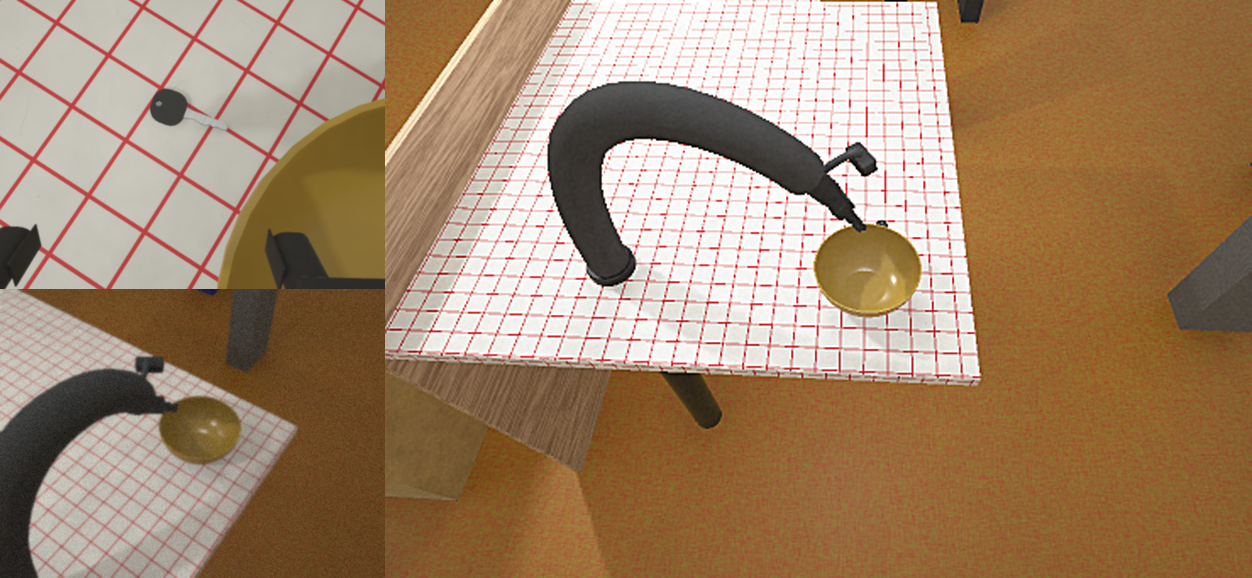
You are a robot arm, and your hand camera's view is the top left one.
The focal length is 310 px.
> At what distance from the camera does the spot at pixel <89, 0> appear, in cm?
20.7 cm.
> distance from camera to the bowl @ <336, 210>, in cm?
18.9 cm.
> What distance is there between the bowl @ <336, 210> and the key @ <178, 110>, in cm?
11.5 cm.
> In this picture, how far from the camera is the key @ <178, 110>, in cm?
19.5 cm.
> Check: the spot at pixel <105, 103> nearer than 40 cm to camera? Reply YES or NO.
YES.
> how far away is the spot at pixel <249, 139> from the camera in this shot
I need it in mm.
198 mm.
